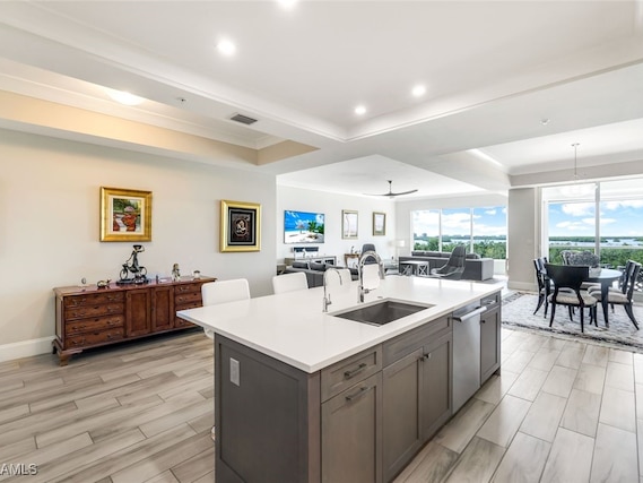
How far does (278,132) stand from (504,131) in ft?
8.30

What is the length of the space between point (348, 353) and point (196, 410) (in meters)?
1.79

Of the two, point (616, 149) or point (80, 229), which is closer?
point (80, 229)

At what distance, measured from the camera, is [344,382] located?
139cm

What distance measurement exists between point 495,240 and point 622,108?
8.23m

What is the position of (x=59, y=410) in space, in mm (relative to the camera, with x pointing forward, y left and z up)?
(2445, 2078, -1335)

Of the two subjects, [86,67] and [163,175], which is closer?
[86,67]

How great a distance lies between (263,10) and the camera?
1914mm

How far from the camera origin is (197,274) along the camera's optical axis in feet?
14.5

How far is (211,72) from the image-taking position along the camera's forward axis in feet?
8.61

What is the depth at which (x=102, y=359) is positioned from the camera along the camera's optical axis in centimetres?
344

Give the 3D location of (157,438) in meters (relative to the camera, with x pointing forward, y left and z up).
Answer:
(2.13, 1.13, -1.36)

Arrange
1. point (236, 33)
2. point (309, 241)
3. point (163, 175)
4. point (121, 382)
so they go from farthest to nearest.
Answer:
point (309, 241), point (163, 175), point (121, 382), point (236, 33)

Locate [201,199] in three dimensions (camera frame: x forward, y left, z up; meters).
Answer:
(4.77, 1.85, 0.64)

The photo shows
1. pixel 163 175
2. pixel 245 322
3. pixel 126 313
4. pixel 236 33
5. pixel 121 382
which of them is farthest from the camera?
pixel 163 175

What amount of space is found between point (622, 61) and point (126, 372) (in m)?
4.93

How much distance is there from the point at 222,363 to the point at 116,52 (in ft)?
7.51

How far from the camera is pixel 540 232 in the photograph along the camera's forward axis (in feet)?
24.6

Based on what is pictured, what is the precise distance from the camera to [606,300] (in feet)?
14.9

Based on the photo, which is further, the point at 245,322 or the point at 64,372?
the point at 64,372

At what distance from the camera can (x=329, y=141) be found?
3823mm

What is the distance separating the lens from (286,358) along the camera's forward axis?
1.29 metres

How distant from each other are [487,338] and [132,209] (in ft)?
14.4
